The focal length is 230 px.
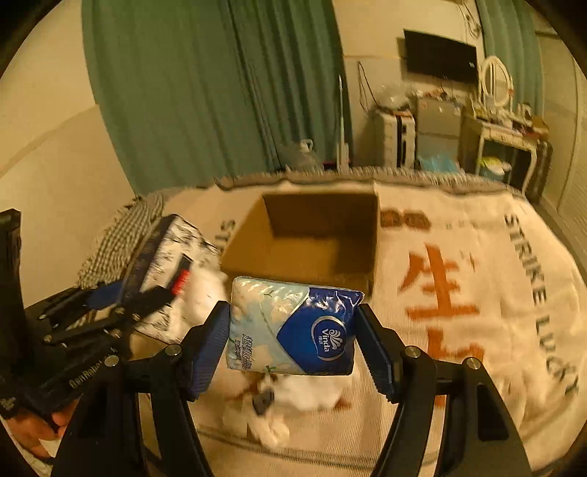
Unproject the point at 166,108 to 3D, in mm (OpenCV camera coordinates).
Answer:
(-695, -763, 931)

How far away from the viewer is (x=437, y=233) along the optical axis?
0.41m

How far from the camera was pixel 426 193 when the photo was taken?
500 millimetres

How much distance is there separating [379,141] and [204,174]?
138.7 centimetres

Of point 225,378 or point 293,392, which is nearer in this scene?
point 293,392

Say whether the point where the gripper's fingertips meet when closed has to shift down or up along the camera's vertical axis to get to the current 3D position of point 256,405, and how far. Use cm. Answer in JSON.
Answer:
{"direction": "down", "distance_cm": 14.7}

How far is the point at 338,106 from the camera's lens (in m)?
1.79

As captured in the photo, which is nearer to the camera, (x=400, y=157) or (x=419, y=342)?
(x=419, y=342)

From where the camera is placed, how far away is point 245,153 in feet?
6.08

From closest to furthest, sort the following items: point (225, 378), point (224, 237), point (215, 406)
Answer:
point (215, 406), point (225, 378), point (224, 237)

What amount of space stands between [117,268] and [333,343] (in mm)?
715

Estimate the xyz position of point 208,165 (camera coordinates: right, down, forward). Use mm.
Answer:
(-567, -546, 1380)

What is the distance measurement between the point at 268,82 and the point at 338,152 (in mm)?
973

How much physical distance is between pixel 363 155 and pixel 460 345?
6.843 ft

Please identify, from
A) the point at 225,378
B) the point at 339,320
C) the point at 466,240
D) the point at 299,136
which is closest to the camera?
the point at 339,320

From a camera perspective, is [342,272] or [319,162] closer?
[342,272]

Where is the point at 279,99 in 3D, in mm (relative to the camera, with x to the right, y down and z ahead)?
(-127, -1411, 1850)

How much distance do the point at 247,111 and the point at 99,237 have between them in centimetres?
179.6

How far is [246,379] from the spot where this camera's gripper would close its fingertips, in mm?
246

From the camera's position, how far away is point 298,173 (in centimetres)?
64.8

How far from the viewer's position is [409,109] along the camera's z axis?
133.1cm

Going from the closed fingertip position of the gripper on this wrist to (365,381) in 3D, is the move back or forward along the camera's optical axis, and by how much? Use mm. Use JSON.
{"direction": "forward", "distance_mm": 123}

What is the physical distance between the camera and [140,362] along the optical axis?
0.203 ft

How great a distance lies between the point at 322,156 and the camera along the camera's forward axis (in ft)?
7.13

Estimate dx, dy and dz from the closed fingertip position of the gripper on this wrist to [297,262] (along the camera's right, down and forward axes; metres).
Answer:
(0.008, -0.006, 0.305)

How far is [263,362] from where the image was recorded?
0.10 m

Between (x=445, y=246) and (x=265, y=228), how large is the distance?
0.37 meters
